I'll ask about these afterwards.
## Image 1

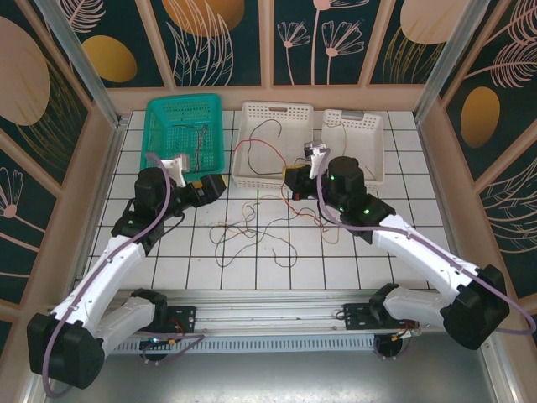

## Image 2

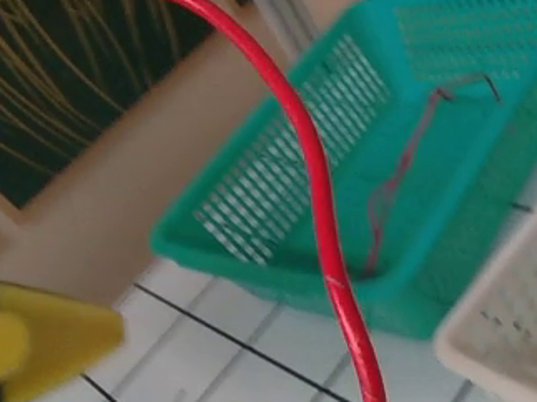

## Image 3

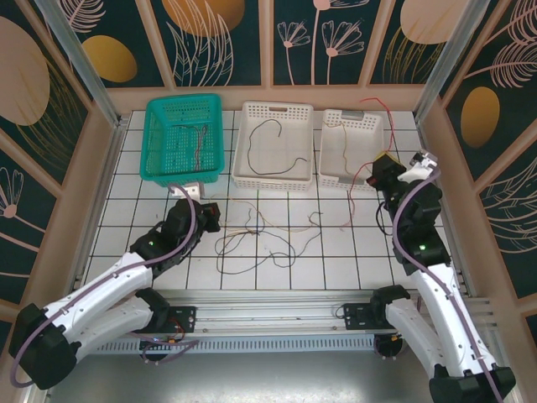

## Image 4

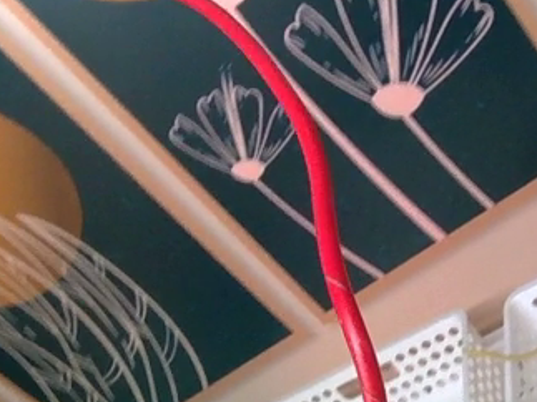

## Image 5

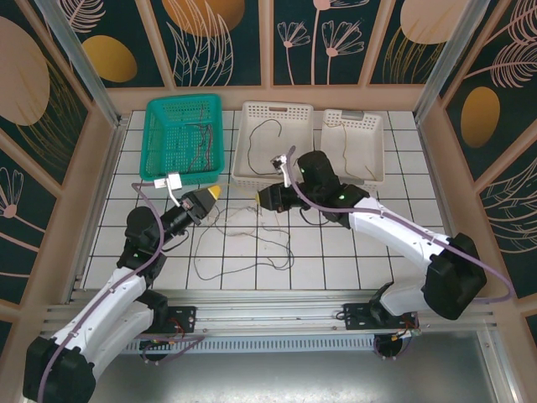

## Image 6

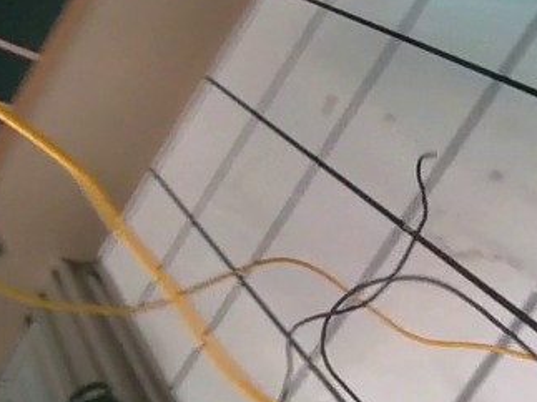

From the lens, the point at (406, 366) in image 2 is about 44 cm away.
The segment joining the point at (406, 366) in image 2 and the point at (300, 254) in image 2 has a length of 17 cm.
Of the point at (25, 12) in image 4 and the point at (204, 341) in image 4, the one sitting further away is the point at (204, 341) in image 4.
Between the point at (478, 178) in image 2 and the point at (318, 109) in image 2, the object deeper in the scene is the point at (318, 109) in image 2.
